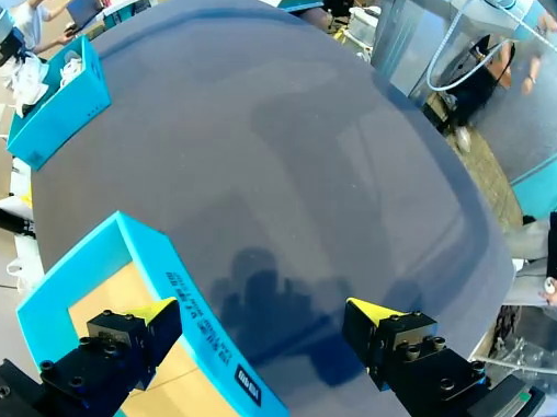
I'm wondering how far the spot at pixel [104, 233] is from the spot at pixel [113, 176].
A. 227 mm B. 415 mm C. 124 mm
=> A
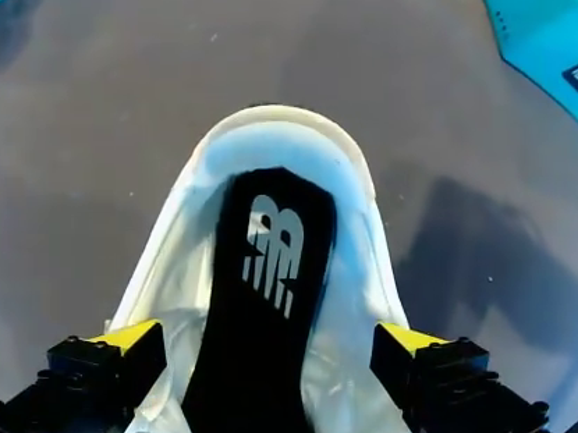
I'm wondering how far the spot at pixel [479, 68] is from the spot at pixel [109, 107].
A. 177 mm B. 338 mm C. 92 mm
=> B
